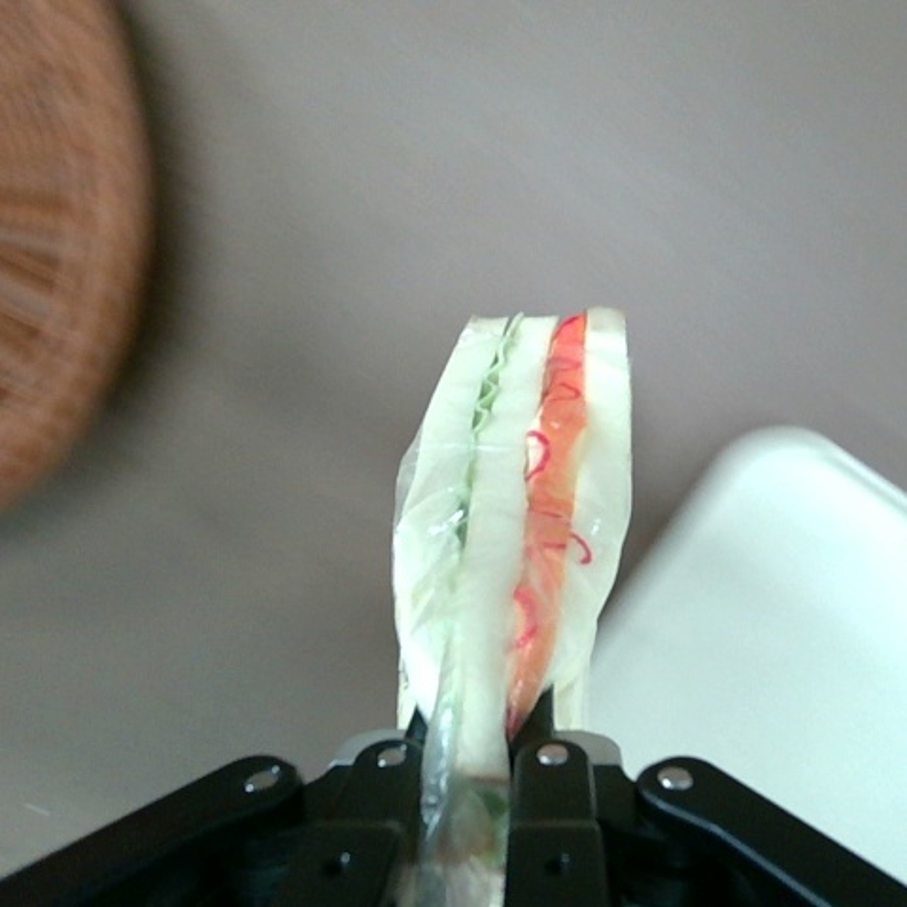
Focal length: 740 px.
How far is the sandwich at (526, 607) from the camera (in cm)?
15.1
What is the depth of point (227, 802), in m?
0.104
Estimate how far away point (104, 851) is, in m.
0.094
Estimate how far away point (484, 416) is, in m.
0.171
